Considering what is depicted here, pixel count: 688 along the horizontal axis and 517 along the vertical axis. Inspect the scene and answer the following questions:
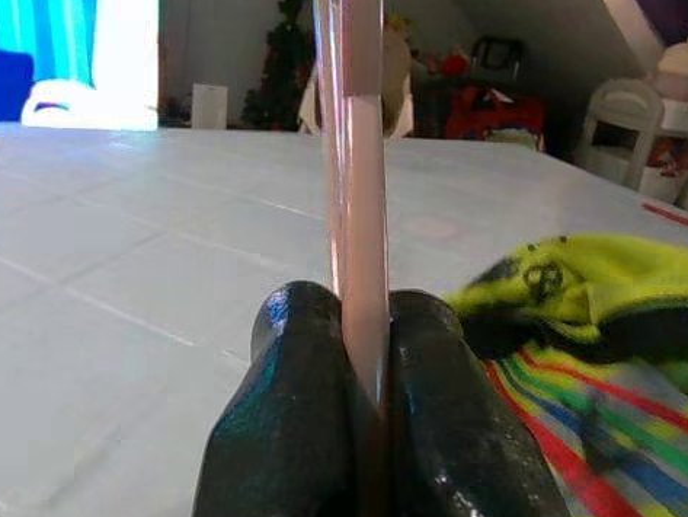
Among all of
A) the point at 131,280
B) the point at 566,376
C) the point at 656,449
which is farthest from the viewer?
the point at 131,280

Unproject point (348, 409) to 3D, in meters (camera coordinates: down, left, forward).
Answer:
(0.018, 0.000, 0.068)

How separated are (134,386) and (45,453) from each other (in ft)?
0.162

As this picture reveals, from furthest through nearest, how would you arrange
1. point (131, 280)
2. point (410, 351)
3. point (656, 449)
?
point (131, 280)
point (656, 449)
point (410, 351)

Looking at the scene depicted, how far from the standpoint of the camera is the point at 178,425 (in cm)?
22.6

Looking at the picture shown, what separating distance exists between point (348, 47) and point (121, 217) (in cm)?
38.8

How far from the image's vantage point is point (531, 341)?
0.249m

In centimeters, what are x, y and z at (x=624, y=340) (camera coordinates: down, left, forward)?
(3.0, -10.1, 21.3)

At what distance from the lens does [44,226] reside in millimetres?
401

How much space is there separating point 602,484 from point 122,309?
238mm

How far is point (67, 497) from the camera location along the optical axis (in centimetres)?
18.6

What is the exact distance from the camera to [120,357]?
264 mm

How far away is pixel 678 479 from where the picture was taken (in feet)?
0.569

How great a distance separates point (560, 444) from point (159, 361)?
174 millimetres

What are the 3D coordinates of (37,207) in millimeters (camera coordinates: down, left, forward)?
(-39, 236, 433)

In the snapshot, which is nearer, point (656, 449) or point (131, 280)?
point (656, 449)

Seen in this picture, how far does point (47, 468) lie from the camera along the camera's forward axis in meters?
0.196

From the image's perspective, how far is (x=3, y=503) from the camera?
0.591 ft

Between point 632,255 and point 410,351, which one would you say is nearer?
point 410,351

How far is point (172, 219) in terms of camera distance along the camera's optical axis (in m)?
0.446

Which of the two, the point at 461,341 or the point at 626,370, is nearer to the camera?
the point at 461,341

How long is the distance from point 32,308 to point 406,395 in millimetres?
284

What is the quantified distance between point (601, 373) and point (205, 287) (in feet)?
0.718
